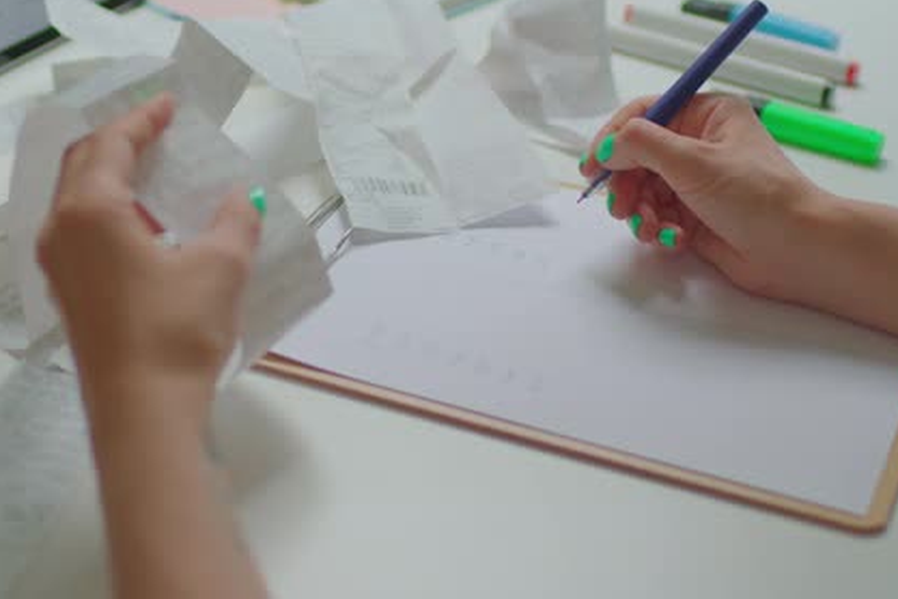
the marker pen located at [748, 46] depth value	1.094 metres
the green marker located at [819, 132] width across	0.021 metres
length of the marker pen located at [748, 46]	0.144 metres
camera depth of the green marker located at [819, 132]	1.011 metres
